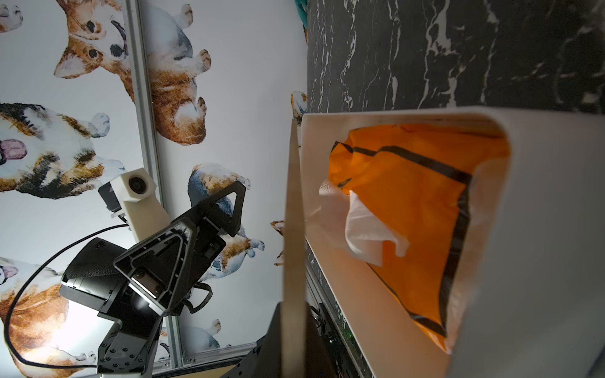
How much more distant from the viewpoint is the point at (x=60, y=330) than the point at (x=448, y=311)? Report lengths in inches. Answer in JSON.
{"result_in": 19.7}
Please report the distance between the lens and the point at (x=160, y=60). Report lengths in inches. Answer in JSON.
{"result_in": 21.0}
In terms of distance to the camera, which is greater: the point at (x=371, y=106) or the point at (x=231, y=321)? Answer in JSON.
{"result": "point at (x=231, y=321)"}
Estimate the real-world distance between the point at (x=421, y=71) and the point at (x=231, y=321). Report lengths in inches. Answer in JSON.
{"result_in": 30.6}
Estimate how far the point at (x=60, y=330) lies from the point at (x=371, y=106) in the physical scene. Report lengths in inches. Answer in JSON.
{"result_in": 37.6}
Determine whether the point at (x=141, y=12) is positioned at a distance of less than 30in from the camera. Answer in JSON.
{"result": true}
Camera distance of the point at (x=421, y=71)? Report lengths in inches. Answer in JSON.
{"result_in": 7.6}
Any idea how far the point at (x=448, y=311) is from the point at (x=141, y=12)? Report lengths in inches. Answer in JSON.
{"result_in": 29.7}
